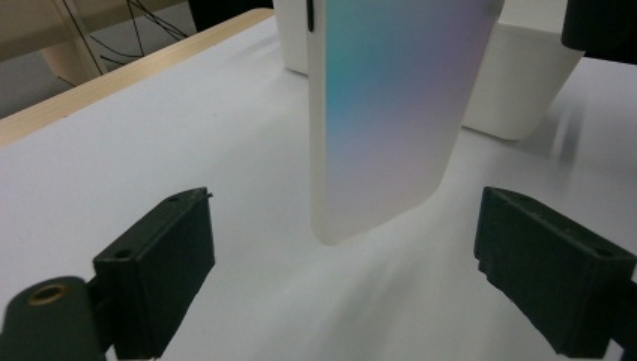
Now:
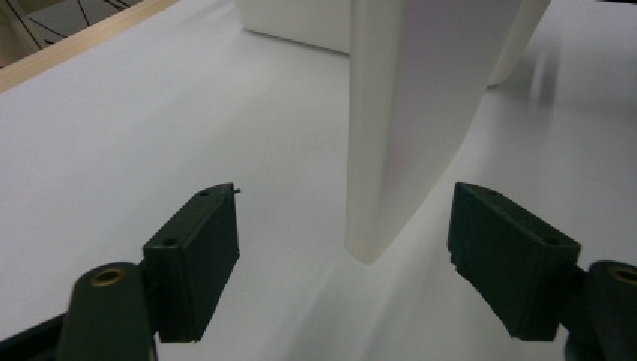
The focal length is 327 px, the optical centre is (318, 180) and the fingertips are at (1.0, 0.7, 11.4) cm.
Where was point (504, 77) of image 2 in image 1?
[524, 132]
